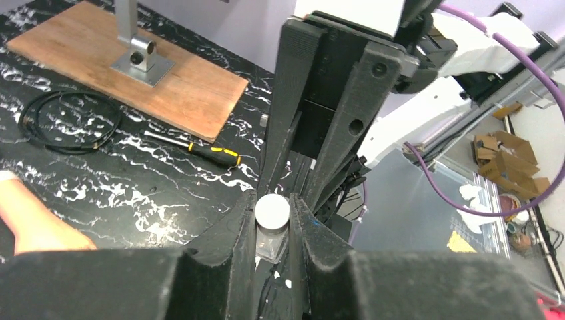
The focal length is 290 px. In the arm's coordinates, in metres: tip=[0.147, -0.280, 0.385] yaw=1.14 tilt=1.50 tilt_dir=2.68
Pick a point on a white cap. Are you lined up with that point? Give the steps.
White cap: at (271, 206)
Going straight down, the gripper lands at: (184, 309)
Gap right in the picture: about -0.007 m (measured in the arm's xy plane; from this camera angle, the point appears right of the landing spot)
Gap up in the picture: about -0.016 m (measured in the arm's xy plane; from this camera angle, the point appears above the landing spot)
Picture right, in the arm's axes = (cos(yaw), sin(yaw)) = (cos(1.14), sin(1.14)) = (0.418, 0.909)
Picture up, in the arm's axes = (-sin(yaw), cos(yaw)) = (-0.909, 0.418)
Move = gap right * picture right + gap up * picture up = -0.007 * (0.418, 0.909) + (-0.016) * (-0.909, 0.418) = (0.012, -0.013) m
New position = tip + move = (0.147, -0.280) + (0.012, -0.013) = (0.159, -0.293) m
Length of the move = sqrt(0.012^2 + (-0.013)^2) = 0.018 m
Lined up (within 0.02 m)? 0.018 < 0.02, so yes
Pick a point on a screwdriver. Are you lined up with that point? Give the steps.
Screwdriver: at (222, 156)
Going straight down, the gripper lands at: (184, 309)
Gap right in the picture: about 0.024 m
Gap up in the picture: about 0.272 m
Picture right, in the arm's axes = (cos(yaw), sin(yaw)) = (cos(1.14), sin(1.14)) = (0.418, 0.909)
Picture up, in the arm's axes = (-sin(yaw), cos(yaw)) = (-0.909, 0.418)
Move = gap right * picture right + gap up * picture up = 0.024 * (0.418, 0.909) + 0.272 * (-0.909, 0.418) = (-0.237, 0.136) m
New position = tip + move = (0.147, -0.280) + (-0.237, 0.136) = (-0.090, -0.144) m
Length of the move = sqrt((-0.237)^2 + 0.136^2) = 0.273 m
Lined up (within 0.02 m)? 0.273 >= 0.02, so no
